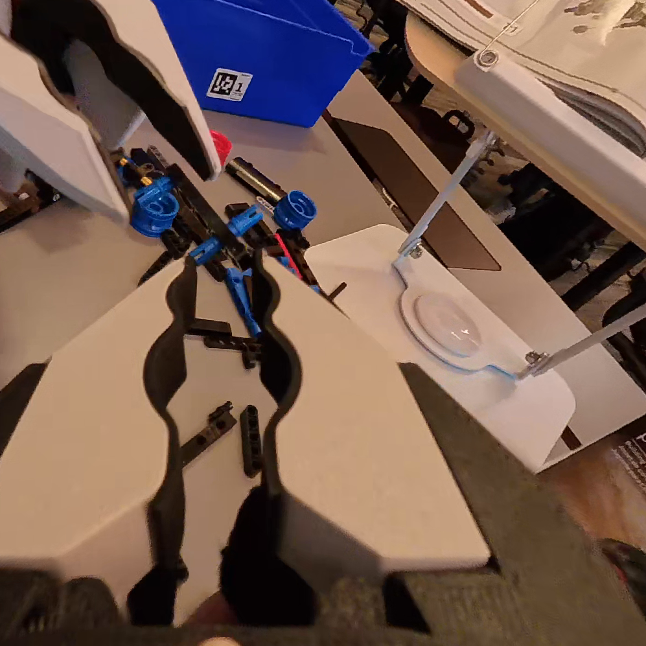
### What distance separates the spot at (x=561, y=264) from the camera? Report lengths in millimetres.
Around 2180 millimetres

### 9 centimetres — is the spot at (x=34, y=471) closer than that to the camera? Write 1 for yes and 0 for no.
1

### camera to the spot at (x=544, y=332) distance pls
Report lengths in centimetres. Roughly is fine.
Around 55 centimetres

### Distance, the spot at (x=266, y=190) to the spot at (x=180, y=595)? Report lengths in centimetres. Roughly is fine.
Around 32 centimetres

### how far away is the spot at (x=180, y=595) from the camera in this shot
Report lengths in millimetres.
Around 213 millimetres

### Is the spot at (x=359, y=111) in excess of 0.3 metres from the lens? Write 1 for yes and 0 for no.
1

